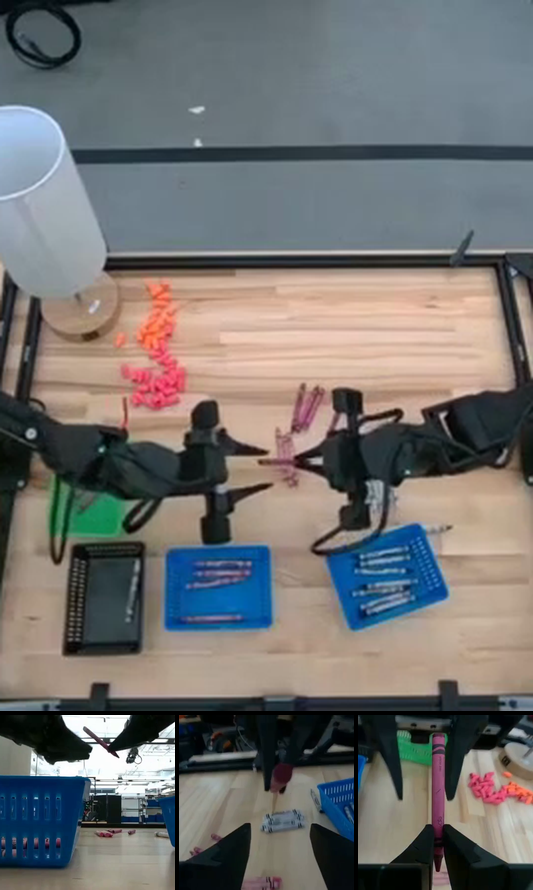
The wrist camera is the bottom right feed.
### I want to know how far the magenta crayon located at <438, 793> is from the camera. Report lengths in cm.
about 9.8 centimeters

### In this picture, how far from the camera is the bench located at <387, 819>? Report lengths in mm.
about 294 millimeters

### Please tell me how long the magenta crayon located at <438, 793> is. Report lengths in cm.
about 8.7 centimeters

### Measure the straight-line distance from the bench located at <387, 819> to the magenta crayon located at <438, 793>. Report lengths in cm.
about 21.5 centimeters

